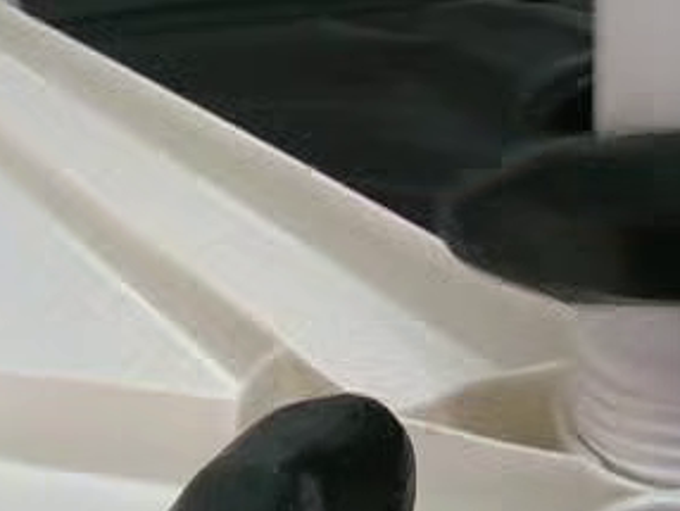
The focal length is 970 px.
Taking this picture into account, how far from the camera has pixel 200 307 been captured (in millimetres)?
274

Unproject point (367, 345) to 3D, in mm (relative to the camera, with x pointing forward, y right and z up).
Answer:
(238, 8, -22)

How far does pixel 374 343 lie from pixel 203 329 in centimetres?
5.4

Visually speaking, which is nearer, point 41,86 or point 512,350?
point 512,350

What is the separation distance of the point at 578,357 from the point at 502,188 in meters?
0.05

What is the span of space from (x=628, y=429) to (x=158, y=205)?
0.20 m

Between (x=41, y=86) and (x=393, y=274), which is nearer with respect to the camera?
(x=393, y=274)

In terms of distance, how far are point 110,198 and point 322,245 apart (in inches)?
3.73

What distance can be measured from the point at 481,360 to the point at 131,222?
0.488ft

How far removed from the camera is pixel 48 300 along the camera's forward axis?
0.30 meters

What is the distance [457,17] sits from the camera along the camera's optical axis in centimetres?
47.2

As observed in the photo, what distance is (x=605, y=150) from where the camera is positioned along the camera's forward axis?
131mm

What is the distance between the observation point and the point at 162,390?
0.23 meters

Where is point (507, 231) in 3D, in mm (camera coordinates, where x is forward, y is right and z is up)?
(140, 25, 3)

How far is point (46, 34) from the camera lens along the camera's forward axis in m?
0.46

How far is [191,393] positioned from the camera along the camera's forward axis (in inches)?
9.19

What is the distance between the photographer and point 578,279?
0.440 feet

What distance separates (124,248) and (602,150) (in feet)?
0.69

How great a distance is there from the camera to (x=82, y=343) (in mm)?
270

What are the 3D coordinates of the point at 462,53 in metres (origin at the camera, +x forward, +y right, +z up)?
(0.427, 0.055, 0.089)
